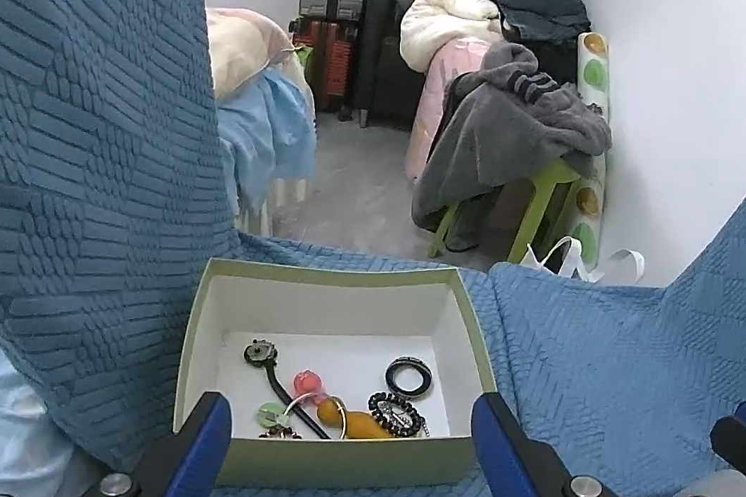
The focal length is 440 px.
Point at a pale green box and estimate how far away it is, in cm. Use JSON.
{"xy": [337, 325], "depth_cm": 45.1}
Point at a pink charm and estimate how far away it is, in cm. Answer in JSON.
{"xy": [305, 383], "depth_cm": 40.4}
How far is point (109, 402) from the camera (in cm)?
27.0
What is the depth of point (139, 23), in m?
0.252
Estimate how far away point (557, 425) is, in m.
0.413
